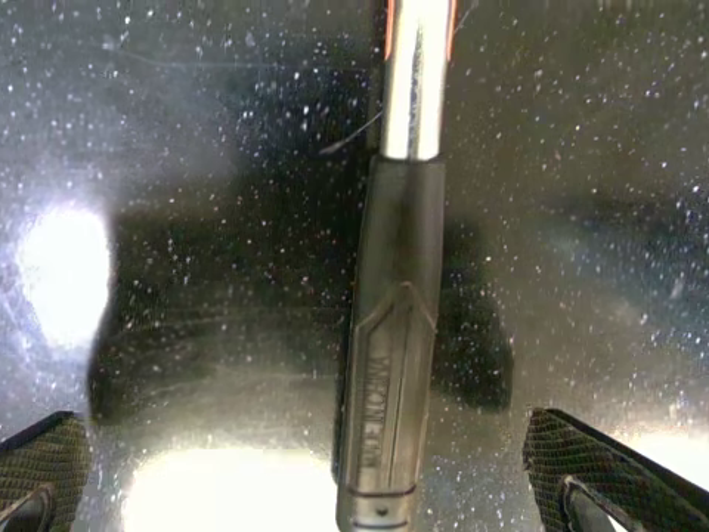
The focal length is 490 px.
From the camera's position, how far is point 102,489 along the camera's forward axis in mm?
100

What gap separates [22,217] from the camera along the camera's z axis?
8.3 cm

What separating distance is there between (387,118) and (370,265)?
1.01 inches

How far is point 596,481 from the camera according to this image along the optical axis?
79 millimetres

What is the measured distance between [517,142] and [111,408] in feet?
0.313

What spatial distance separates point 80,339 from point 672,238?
0.118 meters

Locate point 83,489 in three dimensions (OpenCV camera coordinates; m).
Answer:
(-0.054, 0.045, 0.091)

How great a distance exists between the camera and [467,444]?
0.108m

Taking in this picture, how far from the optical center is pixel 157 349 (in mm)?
93

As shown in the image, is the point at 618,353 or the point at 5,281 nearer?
the point at 5,281

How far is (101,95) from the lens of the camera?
0.260ft

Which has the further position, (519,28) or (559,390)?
(559,390)

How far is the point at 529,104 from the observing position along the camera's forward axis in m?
0.089

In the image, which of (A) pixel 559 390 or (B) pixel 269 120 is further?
(A) pixel 559 390

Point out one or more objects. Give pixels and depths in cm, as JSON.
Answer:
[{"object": "hammer", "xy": [392, 325], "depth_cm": 9.0}]

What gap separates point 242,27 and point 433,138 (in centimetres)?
3.7

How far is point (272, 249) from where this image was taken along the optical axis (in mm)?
91

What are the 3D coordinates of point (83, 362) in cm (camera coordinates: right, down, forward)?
(-5.4, 1.9, 9.2)
